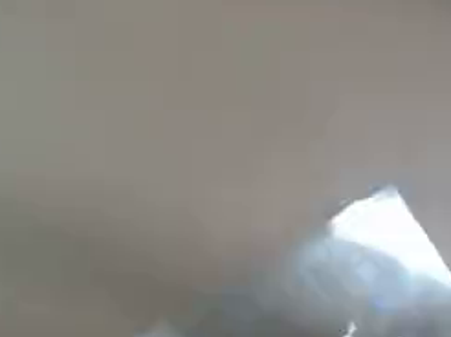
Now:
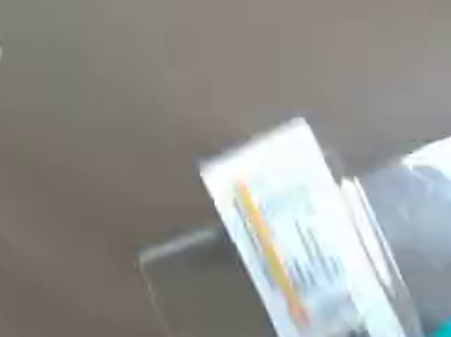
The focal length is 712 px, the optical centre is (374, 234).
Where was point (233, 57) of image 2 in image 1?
[25, 245]
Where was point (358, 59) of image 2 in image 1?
[154, 220]
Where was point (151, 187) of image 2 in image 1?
out of view
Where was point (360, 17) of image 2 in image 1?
[148, 176]
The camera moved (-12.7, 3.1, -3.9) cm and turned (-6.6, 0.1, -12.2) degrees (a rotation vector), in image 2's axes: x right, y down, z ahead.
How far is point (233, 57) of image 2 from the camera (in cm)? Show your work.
Same point in image 1: (25, 245)
Lens distortion: small
With the camera's turn undone = (25, 245) rotated by (6.6, -0.1, 12.2) degrees = (34, 88)
Disparity in x = 34 - 233 = -199 px
Pixels from centre = 34 - 374 = -340 px
Depth = (focal length * move right - pixels from centre * move ahead) / disparity = (712 * (-12.7) - (-340) * (-3.9)) / (-199) = (-9042.4 - 1326) / (-199) = -10368.4 / (-199) = 52.1 cm
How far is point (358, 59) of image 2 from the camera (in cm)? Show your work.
Same point in image 1: (154, 220)
Lens distortion: small
With the camera's turn undone = (154, 220) rotated by (6.6, -0.1, 12.2) degrees = (167, 91)
Disparity in x = 167 - 358 = -191 px
Pixels from centre = 167 - 374 = -207 px
Depth = (focal length * move right - pixels from centre * move ahead) / disparity = (712 * (-12.7) - (-207) * (-3.9)) / (-191) = (-9042.4 - 807.3) / (-191) = -9849.7 / (-191) = 51.6 cm
